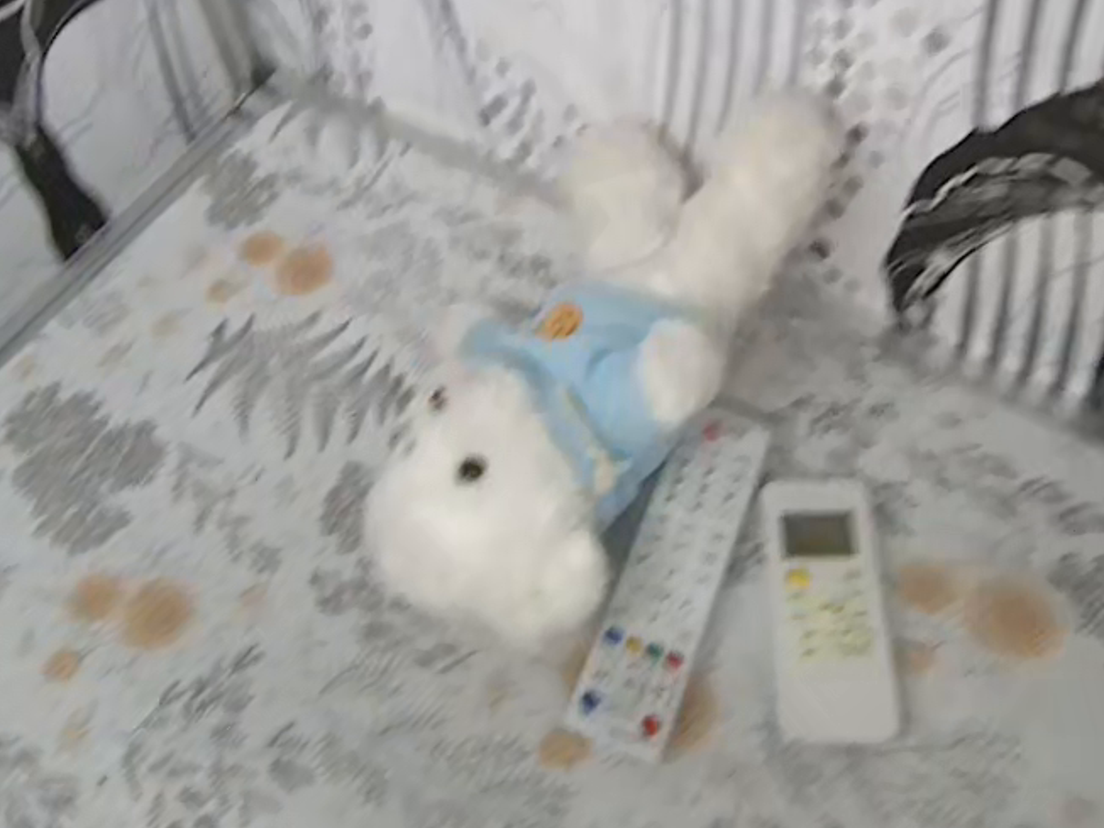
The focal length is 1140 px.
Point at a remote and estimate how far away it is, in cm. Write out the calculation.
Location: (833, 654)
Edges: (818, 480), (840, 742)
Apparent size = √((840 − 818)² + (742 − 480)²) = 263 px
Real size ≈ 12.6 cm
Distance from the camera = focal length × real size ÷ apparent size = 1140 × 12.6 ÷ 263 = 54.6 cm
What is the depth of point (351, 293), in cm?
73.3
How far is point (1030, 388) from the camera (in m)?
0.638
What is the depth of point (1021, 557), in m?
0.570
